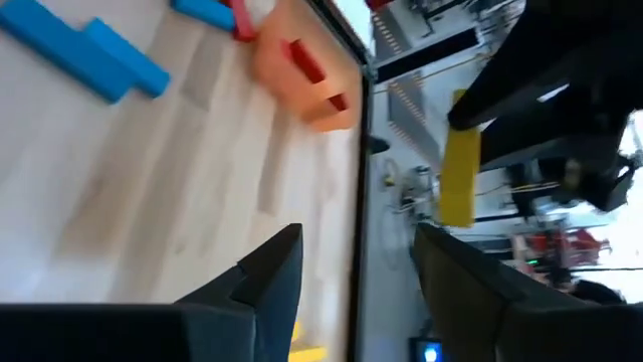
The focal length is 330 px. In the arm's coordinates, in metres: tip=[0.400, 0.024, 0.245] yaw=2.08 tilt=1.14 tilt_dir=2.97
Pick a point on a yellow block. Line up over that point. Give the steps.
Yellow block: at (460, 165)
Spot straight below the gripper: (77, 286)
Offset right in the picture ≈ 0.057 m
Offset up in the picture ≈ 0.044 m
Picture right, in the arm's axes = (cos(yaw), sin(yaw)) = (cos(2.08), sin(2.08)) = (-0.487, 0.873)
Picture up, in the arm's axes = (-sin(yaw), cos(yaw)) = (-0.873, -0.487)
Move = offset right × picture right + offset up × picture up = 0.057 × (-0.487, 0.873) + 0.044 × (-0.873, -0.487) = (-0.066, 0.028) m
Goal = tip + move = (0.400, 0.024) + (-0.066, 0.028) = (0.334, 0.052) m
Length of the move = √((-0.066)² + 0.028²) = 0.072 m
Lined up before moving (within 0.02 m)? 0.072 ≥ 0.02, so no
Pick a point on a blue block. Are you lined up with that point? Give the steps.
Blue block: at (153, 76)
Spot straight below the gripper: (77, 286)
Offset right in the picture ≈ 0.001 m
Offset up in the picture ≈ 0.191 m
Picture right, in the arm's axes = (cos(yaw), sin(yaw)) = (cos(2.08), sin(2.08)) = (-0.487, 0.873)
Picture up, in the arm's axes = (-sin(yaw), cos(yaw)) = (-0.873, -0.487)
Move = offset right × picture right + offset up × picture up = 0.001 × (-0.487, 0.873) + 0.191 × (-0.873, -0.487) = (-0.167, -0.092) m
Goal = tip + move = (0.400, 0.024) + (-0.167, -0.092) = (0.233, -0.068) m
Length of the move = √((-0.167)² + (-0.092)²) = 0.191 m
Lined up (within 0.02 m)? 0.191 ≥ 0.02, so no
